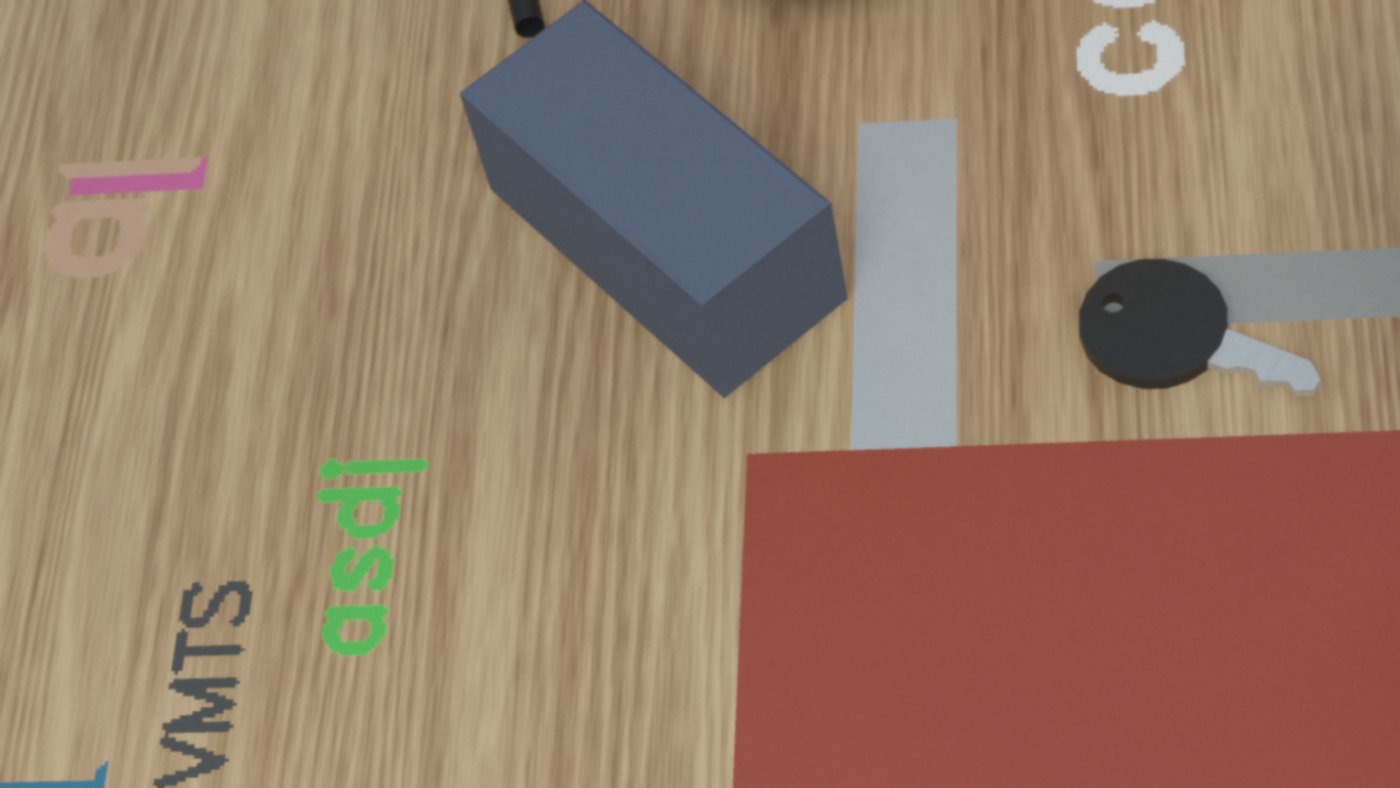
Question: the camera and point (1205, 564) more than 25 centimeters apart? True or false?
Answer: true

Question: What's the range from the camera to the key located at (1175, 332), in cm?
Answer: around 55.2 centimeters

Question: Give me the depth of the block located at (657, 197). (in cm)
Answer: around 54.8 centimeters

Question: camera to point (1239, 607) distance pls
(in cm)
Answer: around 52.3 centimeters

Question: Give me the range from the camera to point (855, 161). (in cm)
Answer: around 58.6 centimeters

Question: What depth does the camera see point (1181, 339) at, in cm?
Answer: around 55.1 centimeters

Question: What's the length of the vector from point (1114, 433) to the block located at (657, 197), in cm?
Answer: around 9.0 centimeters

